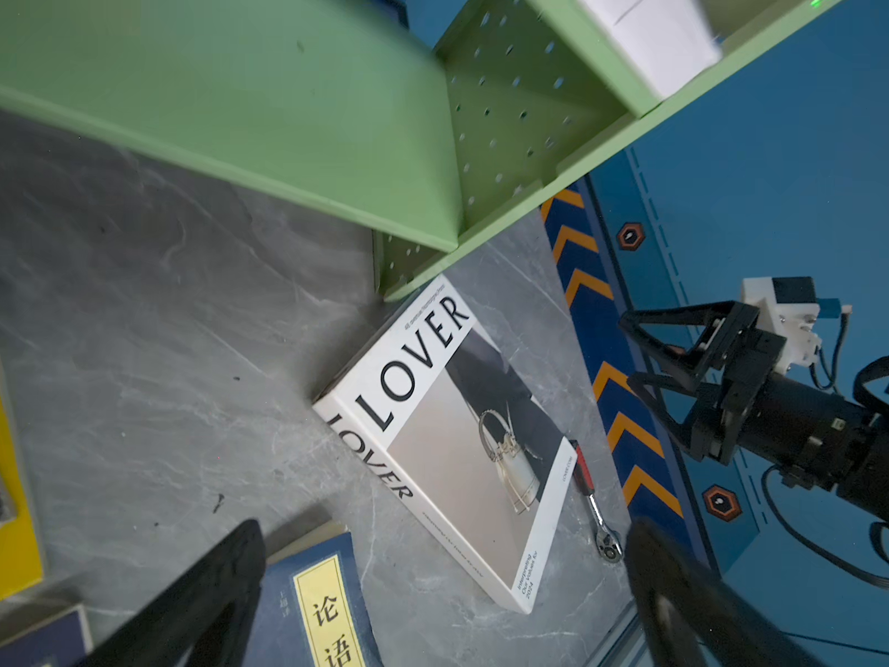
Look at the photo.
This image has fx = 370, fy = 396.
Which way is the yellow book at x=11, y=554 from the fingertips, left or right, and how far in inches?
8.3 in to the left.
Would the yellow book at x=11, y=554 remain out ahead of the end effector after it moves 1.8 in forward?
Yep.
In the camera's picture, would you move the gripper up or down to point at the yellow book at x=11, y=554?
Down.
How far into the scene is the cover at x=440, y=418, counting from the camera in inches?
Roughly 13.4 in.
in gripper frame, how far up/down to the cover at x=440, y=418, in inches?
5.3 in down.
